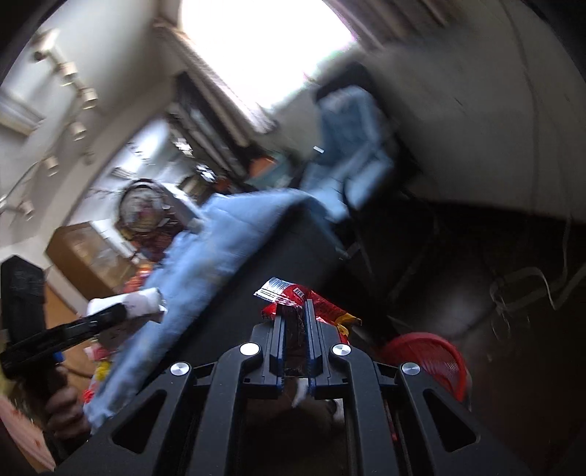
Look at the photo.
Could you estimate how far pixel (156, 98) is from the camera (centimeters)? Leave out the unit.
192.7
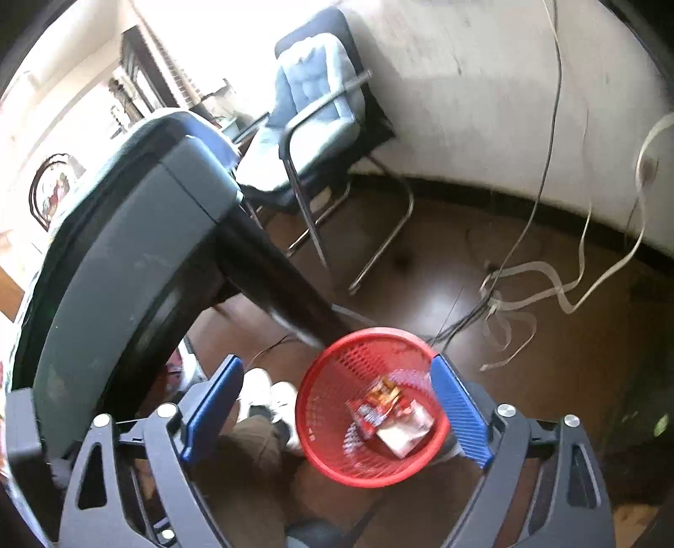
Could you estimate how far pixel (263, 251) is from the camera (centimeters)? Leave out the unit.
27.6
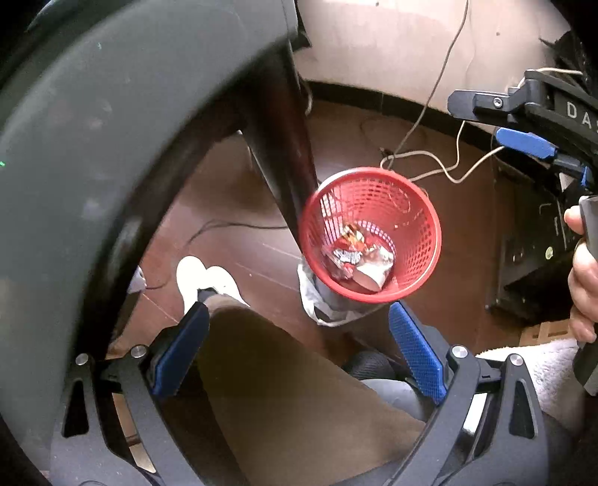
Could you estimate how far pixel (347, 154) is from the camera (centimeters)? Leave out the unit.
91.1
